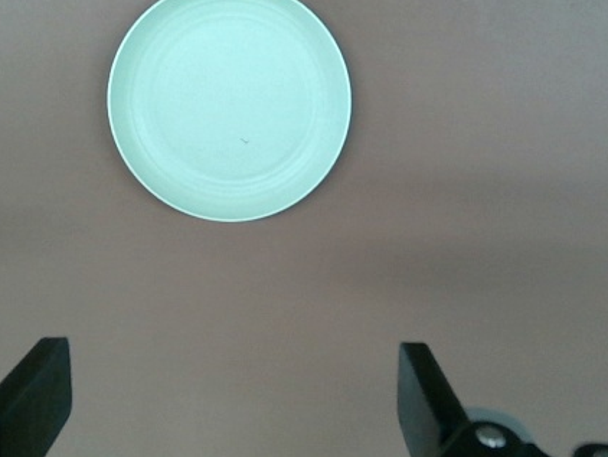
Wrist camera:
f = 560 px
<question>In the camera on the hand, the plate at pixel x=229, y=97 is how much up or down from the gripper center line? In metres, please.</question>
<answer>up 0.066 m</answer>
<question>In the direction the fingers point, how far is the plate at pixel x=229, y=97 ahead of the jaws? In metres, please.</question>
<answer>0.383 m</answer>
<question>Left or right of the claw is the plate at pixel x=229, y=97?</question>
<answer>left</answer>
